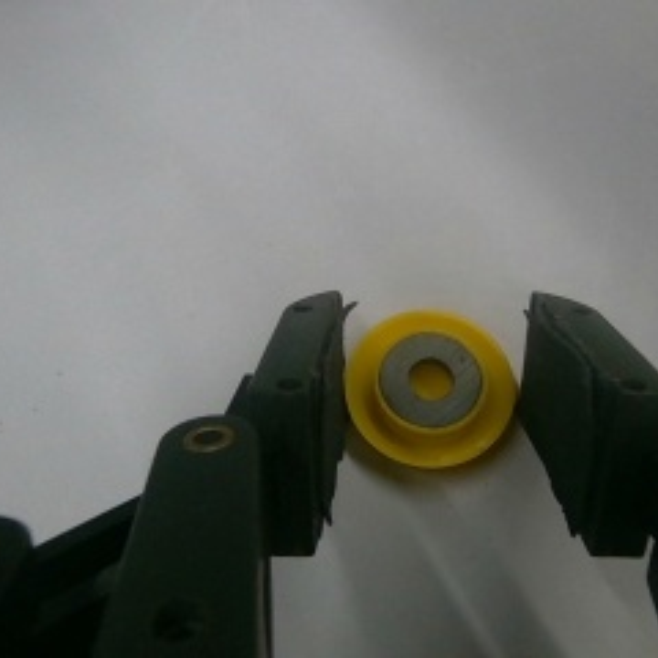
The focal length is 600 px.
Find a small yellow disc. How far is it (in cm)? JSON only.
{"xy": [431, 440], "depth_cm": 9.3}
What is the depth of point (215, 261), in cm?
12.2
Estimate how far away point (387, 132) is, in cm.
14.0
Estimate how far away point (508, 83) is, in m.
0.15
